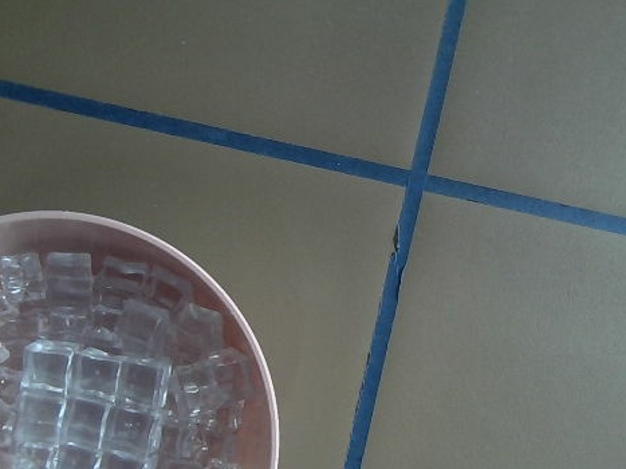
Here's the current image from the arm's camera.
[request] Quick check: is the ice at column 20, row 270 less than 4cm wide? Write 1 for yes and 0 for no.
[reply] 1
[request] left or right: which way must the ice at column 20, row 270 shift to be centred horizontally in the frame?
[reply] Right.
